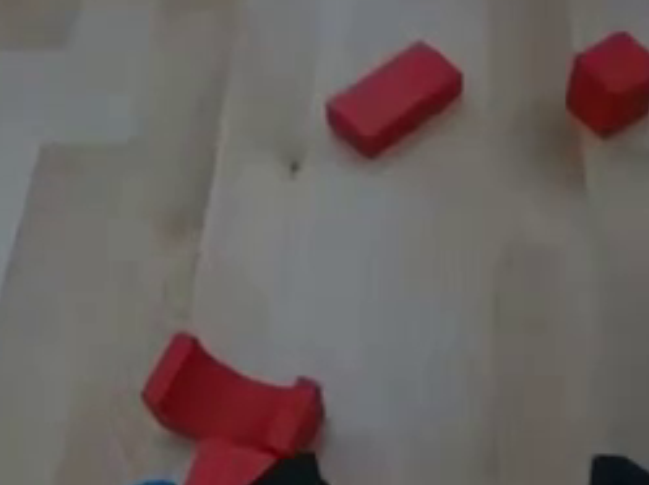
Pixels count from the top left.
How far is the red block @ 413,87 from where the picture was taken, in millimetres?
397 mm

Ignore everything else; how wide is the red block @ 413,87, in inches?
1.3 in

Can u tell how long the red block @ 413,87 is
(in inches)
2.5 in

